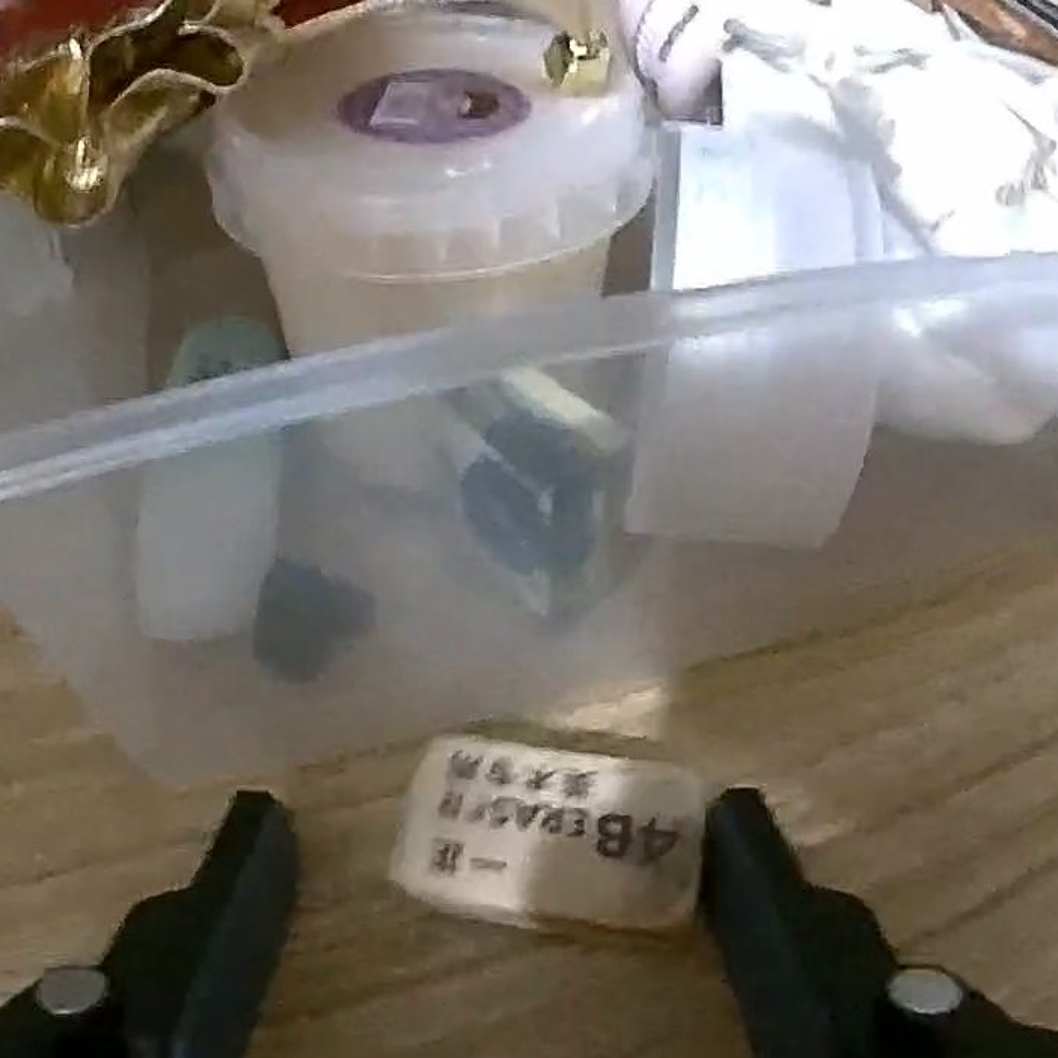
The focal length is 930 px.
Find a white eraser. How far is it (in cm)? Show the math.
Position in the image: (547, 853)
Opposite edges: (403, 817), (698, 859)
Size in the image = √((698 − 403)² + (859 − 817)²) = 298 px
True size ≈ 4.0 cm
Depth = focal length × true size / size in the image = 930 × 4.0 / 298 = 12.5 cm
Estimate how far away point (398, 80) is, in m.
0.13
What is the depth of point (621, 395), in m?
0.09
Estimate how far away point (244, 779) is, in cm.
13.1
